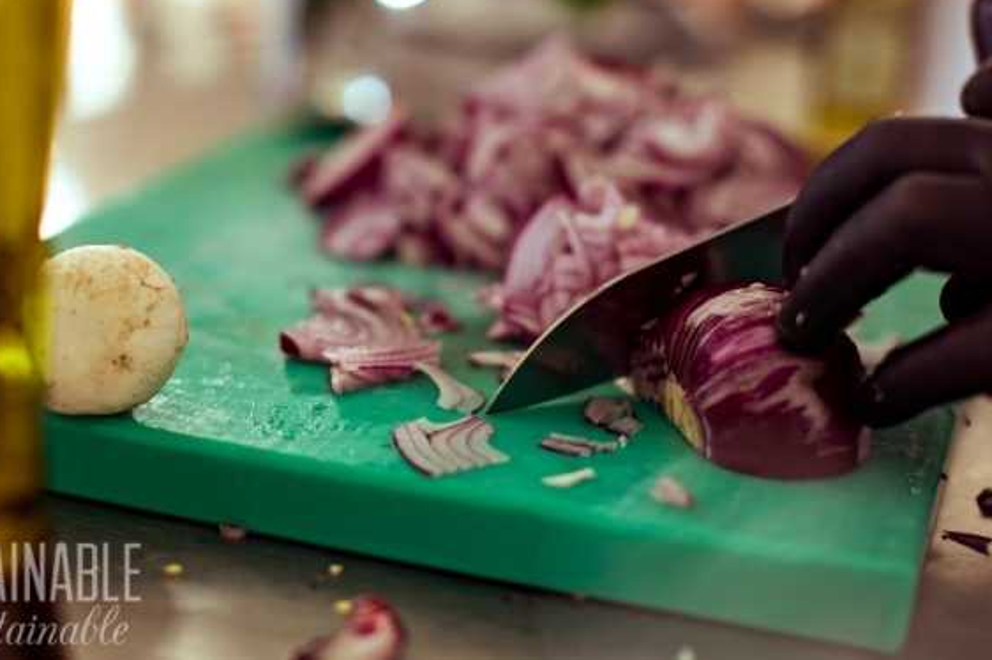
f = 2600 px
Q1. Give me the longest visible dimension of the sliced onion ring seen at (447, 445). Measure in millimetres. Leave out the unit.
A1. 39

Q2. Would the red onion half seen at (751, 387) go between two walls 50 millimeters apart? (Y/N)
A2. N.

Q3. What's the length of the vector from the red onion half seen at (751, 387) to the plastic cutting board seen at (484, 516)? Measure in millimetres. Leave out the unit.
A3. 98

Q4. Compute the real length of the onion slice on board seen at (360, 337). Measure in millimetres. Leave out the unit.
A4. 57

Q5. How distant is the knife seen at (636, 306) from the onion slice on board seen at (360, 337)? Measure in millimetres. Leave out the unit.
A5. 112

